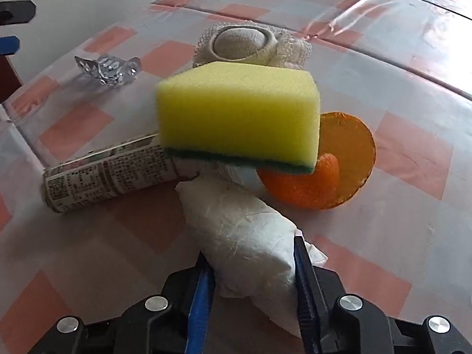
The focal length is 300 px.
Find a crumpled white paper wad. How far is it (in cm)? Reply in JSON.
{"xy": [242, 227], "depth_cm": 10.0}
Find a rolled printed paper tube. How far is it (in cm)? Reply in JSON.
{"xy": [105, 181], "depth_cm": 14.8}
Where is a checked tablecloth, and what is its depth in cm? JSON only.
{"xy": [418, 198], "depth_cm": 15.3}
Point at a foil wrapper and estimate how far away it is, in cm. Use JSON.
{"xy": [108, 70], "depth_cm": 24.1}
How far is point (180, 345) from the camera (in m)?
0.066
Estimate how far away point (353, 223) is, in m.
0.148
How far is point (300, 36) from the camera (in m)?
0.267
